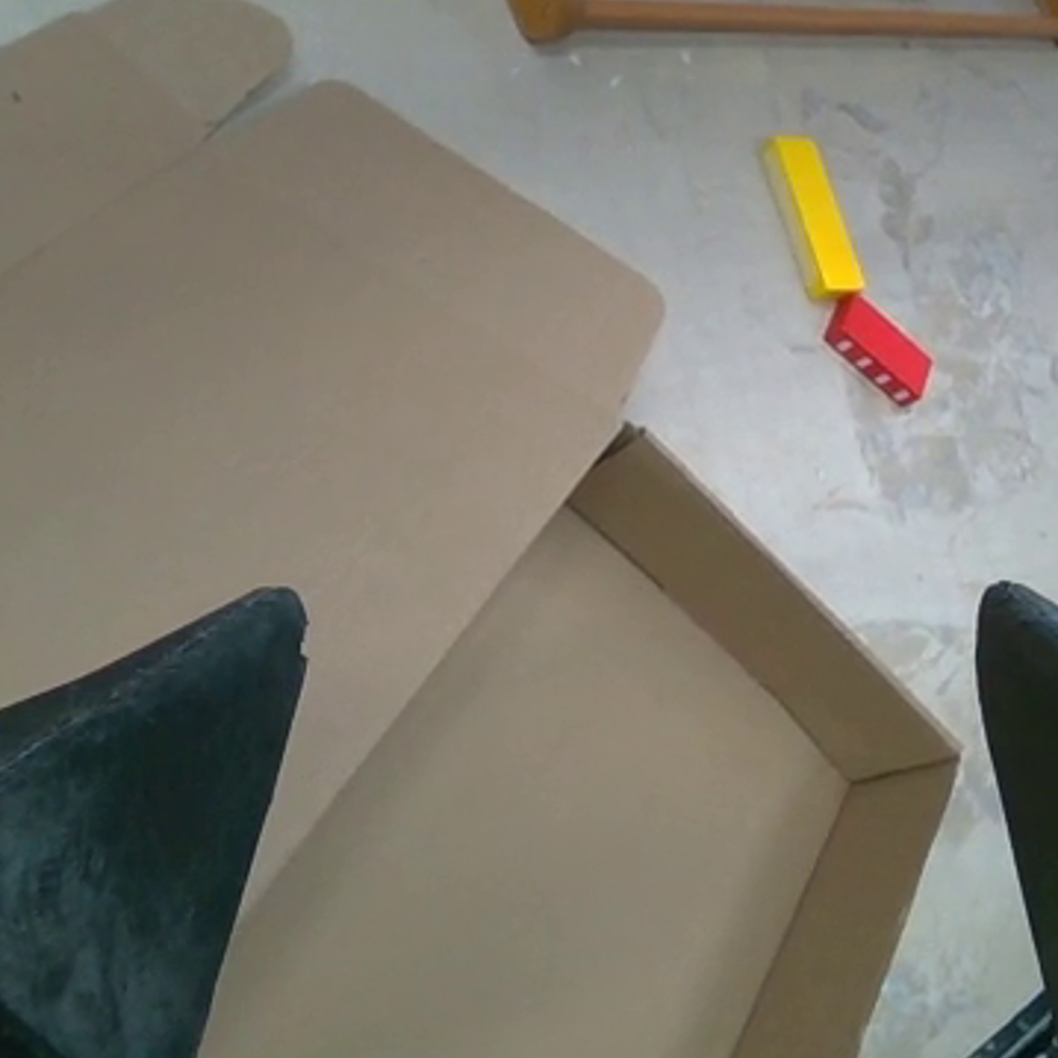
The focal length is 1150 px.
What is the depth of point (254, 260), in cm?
39.2
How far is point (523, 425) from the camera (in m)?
0.39
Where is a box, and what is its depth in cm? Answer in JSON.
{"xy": [113, 366], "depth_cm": 36.1}
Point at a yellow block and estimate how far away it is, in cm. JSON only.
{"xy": [800, 184], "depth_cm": 58.4}
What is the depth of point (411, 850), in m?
0.37
